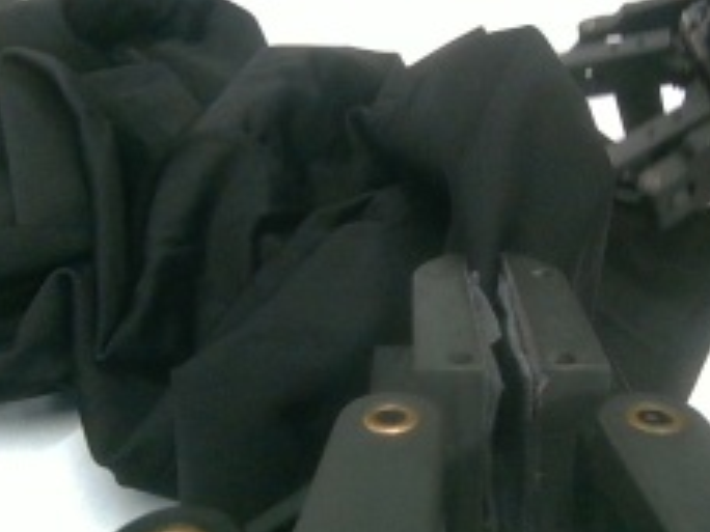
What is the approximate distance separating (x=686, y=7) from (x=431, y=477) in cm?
23.5

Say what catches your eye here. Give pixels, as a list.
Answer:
- black cloth [144, 194]

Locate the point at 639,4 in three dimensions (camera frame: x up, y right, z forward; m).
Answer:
(0.101, 0.110, 0.252)

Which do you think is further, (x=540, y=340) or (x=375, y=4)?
(x=375, y=4)

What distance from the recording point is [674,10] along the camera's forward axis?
242mm

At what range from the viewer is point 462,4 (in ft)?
1.253

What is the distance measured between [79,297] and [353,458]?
0.468ft

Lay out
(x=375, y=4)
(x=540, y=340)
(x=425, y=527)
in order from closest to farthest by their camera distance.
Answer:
(x=425, y=527)
(x=540, y=340)
(x=375, y=4)

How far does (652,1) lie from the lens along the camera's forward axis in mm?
248

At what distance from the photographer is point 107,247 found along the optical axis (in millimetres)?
191

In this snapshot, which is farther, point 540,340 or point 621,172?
point 621,172

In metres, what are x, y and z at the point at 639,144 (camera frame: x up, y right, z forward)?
(0.043, 0.101, 0.231)

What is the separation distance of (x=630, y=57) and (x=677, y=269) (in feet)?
0.278

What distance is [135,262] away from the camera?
0.646ft

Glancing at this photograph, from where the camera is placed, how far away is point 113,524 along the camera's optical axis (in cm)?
17.7

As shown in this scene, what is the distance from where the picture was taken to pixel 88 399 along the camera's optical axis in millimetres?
181

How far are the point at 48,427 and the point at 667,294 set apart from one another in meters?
0.216

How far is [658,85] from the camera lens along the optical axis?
25.3 centimetres
